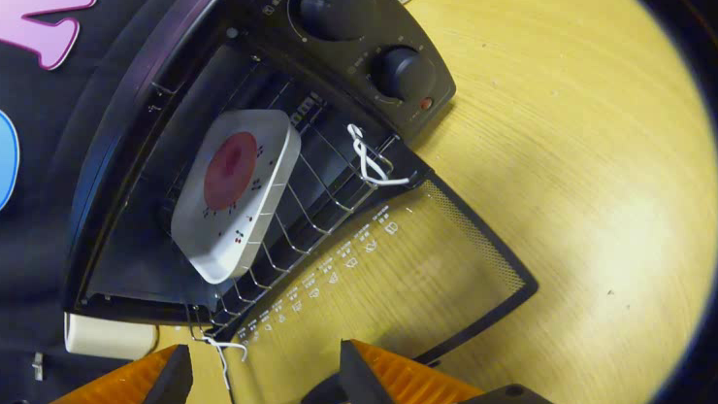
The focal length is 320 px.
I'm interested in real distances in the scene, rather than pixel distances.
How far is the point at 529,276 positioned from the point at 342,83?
0.177 meters

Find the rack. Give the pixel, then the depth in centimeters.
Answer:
(315, 196), 24.6 centimeters

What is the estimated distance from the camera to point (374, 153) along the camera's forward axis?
21.3 cm

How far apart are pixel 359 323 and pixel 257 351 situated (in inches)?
4.94

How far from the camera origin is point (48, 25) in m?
0.264

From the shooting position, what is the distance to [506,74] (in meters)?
0.230

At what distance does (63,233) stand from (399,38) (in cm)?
76.6

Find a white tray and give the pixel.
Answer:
(238, 191)

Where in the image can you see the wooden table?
(587, 177)

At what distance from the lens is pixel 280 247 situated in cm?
24.6

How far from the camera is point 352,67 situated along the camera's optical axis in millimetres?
157

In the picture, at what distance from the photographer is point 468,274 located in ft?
0.684

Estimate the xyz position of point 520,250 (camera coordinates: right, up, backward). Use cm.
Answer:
(11.3, -3.4, -19.5)

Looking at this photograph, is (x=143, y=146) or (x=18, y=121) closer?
(x=143, y=146)

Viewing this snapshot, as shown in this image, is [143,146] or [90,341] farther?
[90,341]

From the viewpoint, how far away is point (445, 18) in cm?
27.9

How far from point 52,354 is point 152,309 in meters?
0.611

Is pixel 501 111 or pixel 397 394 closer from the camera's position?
pixel 397 394

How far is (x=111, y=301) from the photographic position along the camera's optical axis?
189 mm

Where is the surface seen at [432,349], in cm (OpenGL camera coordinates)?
(6.0, -11.6, -20.2)
